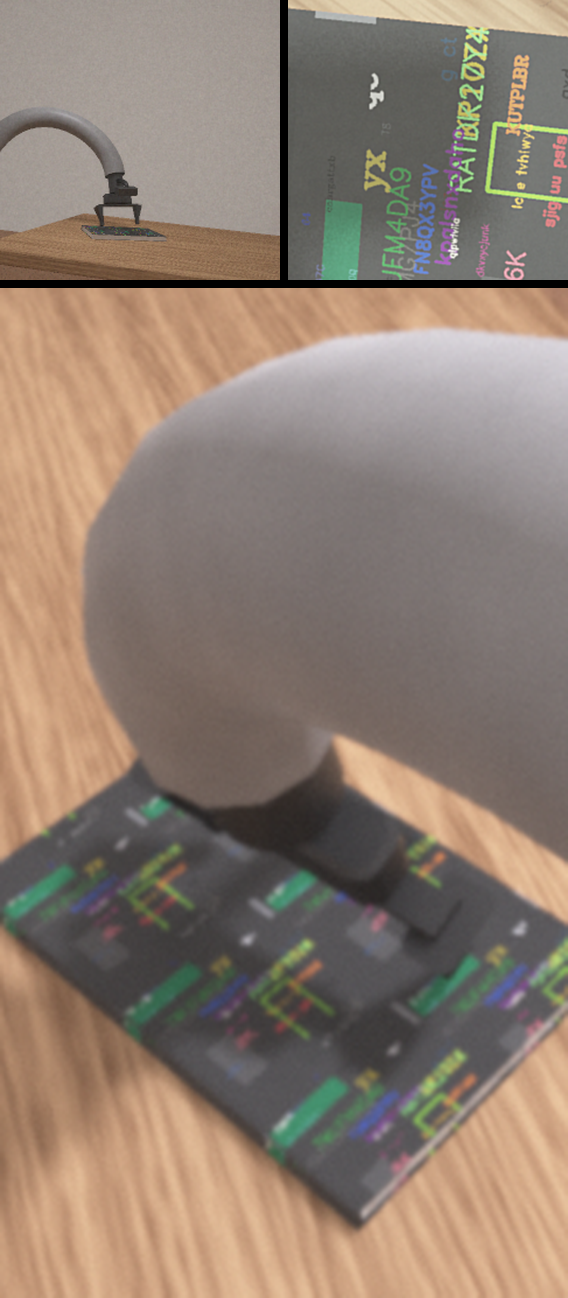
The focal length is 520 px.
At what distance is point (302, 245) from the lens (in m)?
0.12

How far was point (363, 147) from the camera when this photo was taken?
0.12 meters

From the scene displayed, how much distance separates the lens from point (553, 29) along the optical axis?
121mm

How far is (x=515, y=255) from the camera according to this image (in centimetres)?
11.4

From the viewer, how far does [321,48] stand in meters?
0.12

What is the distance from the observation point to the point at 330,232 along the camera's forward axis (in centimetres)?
12.0

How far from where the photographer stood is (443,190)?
0.12 metres

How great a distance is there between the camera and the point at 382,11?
126 millimetres
